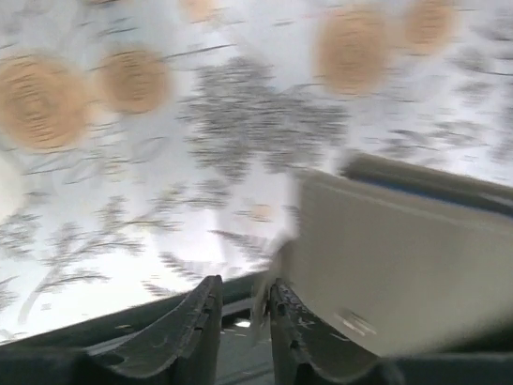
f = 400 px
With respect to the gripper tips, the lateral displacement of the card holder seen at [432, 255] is 5.1 cm right.
